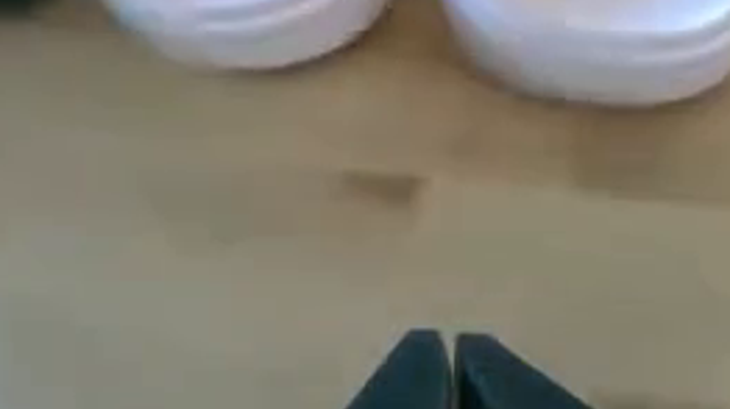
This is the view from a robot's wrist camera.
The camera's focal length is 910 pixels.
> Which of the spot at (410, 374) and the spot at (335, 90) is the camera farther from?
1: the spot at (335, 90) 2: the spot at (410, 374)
1
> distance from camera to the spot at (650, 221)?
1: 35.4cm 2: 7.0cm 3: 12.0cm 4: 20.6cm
4
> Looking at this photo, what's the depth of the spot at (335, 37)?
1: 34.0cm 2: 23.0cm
2
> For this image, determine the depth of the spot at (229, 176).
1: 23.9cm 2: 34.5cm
1
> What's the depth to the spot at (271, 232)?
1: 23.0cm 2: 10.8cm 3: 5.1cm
1
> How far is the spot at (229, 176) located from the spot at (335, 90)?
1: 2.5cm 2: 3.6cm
2
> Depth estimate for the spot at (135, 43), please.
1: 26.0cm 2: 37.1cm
1
